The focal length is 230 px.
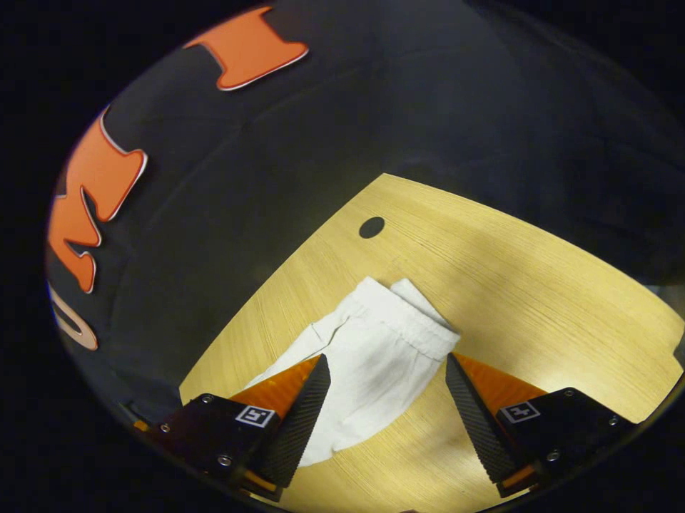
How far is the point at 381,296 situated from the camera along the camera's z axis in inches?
11.19

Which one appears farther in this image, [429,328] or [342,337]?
[342,337]

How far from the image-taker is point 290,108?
32.2 cm

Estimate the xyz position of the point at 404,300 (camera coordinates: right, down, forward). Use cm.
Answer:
(7.4, 6.0, 26.4)

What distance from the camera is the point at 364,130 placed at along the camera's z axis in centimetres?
43.2

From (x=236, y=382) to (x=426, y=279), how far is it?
17.14 inches

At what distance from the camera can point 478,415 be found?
6.0cm

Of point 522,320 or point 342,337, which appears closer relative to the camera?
point 522,320

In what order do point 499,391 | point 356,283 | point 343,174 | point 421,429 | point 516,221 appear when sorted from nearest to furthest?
point 499,391 → point 421,429 → point 516,221 → point 356,283 → point 343,174

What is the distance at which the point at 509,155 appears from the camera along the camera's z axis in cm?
41.0

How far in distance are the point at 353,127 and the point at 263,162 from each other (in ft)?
0.673

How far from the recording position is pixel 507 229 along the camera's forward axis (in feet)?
0.820

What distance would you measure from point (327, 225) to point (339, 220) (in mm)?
36

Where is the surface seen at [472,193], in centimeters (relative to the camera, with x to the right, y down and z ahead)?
(36.0, -21.0, 55.2)

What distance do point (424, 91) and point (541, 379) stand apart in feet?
2.038

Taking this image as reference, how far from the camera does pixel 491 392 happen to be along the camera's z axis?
7.1cm

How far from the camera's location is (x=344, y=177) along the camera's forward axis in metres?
0.500

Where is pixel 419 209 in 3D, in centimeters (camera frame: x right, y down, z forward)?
(13.4, -9.5, 37.9)

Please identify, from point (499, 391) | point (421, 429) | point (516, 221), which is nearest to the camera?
point (499, 391)

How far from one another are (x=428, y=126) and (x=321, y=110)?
262 mm

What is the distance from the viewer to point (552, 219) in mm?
420

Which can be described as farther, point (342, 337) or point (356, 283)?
point (356, 283)

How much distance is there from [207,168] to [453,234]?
0.417 metres
